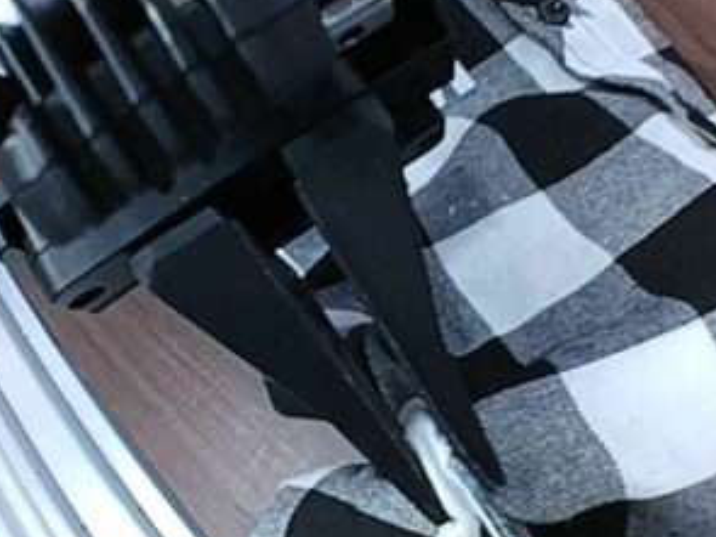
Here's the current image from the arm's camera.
Out of pixel (620, 453) and pixel (263, 149), which one is the farther away? Answer: pixel (620, 453)
From where this photo was taken, how far away is the slim silvery brooch at (469, 528)? Answer: ~6.2 inches
Which is further off, pixel (377, 108) or pixel (639, 297)? Answer: pixel (639, 297)
what's the real distance the slim silvery brooch at (469, 528) to pixel (620, 453) Answer: ~1.7 inches
